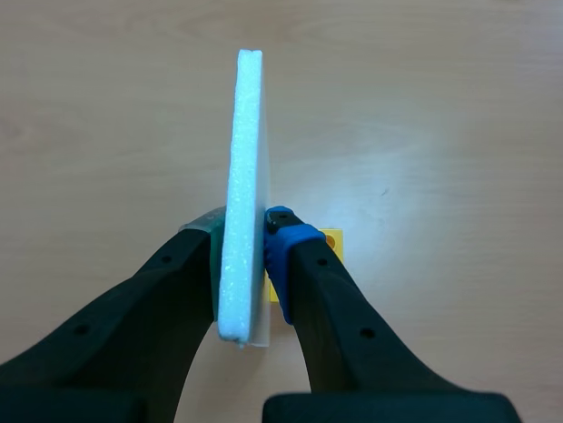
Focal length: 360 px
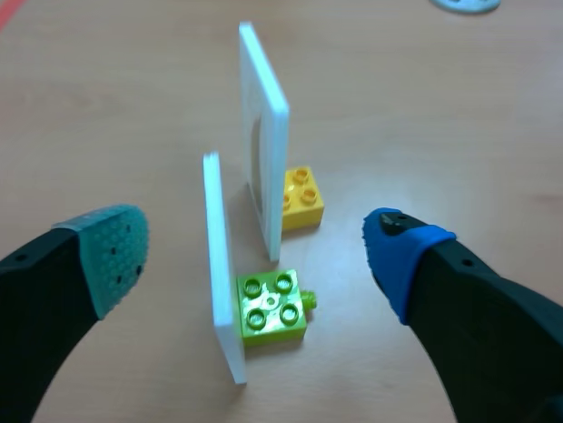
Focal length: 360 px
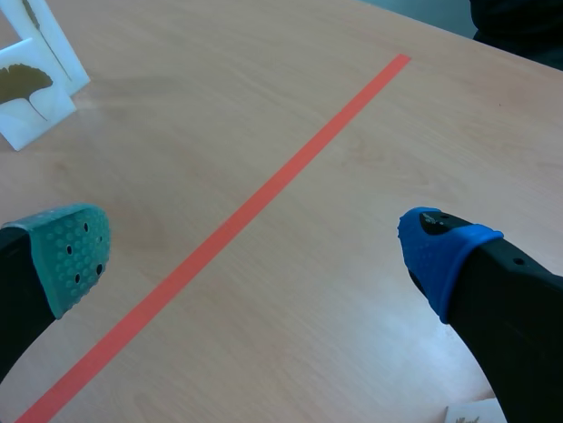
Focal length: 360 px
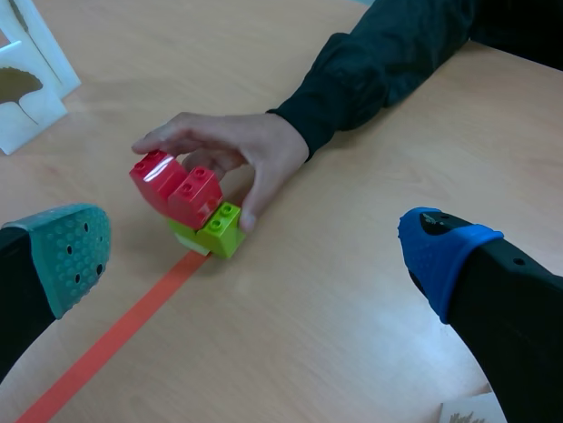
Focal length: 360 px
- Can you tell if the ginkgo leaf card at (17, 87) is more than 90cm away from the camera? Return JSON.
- {"value": false}
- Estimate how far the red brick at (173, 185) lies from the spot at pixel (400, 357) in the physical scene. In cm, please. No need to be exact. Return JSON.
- {"value_cm": 24}
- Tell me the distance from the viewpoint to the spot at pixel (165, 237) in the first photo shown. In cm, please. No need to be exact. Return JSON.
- {"value_cm": 20}
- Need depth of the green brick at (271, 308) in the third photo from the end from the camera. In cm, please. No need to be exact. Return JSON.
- {"value_cm": 18}
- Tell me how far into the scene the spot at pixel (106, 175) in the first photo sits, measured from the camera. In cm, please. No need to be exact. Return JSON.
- {"value_cm": 22}
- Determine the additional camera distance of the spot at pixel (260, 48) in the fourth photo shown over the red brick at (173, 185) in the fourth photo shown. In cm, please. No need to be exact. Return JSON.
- {"value_cm": 25}
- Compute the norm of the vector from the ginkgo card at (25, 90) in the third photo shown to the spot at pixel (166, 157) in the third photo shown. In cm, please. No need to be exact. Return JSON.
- {"value_cm": 18}
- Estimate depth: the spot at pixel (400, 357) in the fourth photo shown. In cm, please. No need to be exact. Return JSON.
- {"value_cm": 30}
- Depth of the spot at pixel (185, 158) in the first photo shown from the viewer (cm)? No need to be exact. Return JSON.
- {"value_cm": 23}
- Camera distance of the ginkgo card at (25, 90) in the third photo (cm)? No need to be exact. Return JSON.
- {"value_cm": 41}
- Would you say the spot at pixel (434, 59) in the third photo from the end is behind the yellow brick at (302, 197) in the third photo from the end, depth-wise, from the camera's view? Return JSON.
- {"value": true}
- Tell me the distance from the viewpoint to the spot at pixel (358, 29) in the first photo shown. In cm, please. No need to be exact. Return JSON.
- {"value_cm": 29}
